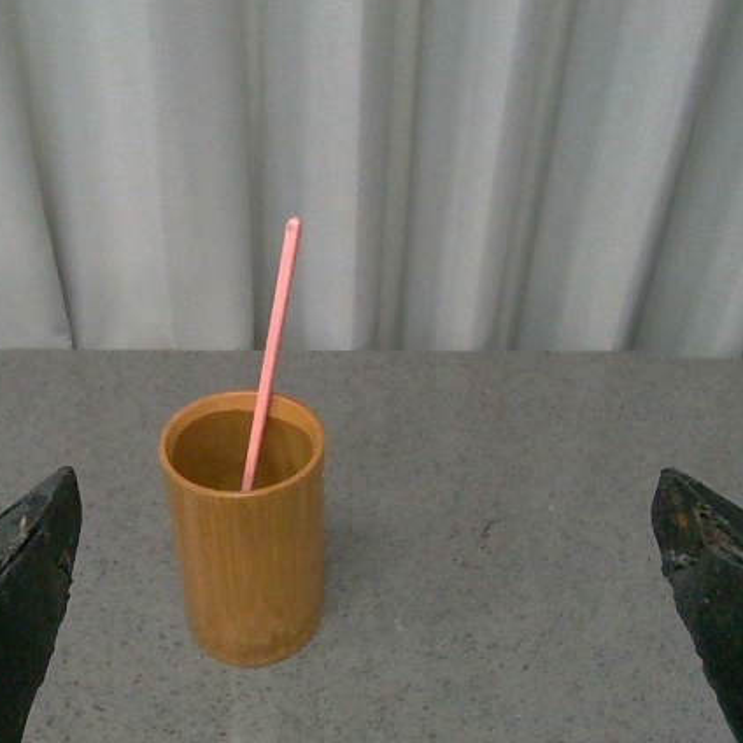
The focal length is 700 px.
What planar nudge makes the fingers point straight at the holder located at [247, 528]? I need it in cm. 3.1 centimeters to the left, 17.2 centimeters down.
How far ahead of your fingertips is the holder located at [247, 528], counting only the way the gripper faces? I need it in cm. Around 15.9 centimeters.
State whether the chopstick located at [270, 351] appears left or right of the gripper. Left.
Along the approach axis, how far is the chopstick located at [270, 351] ahead of the jaws? I need it in cm. Around 23.8 centimeters.
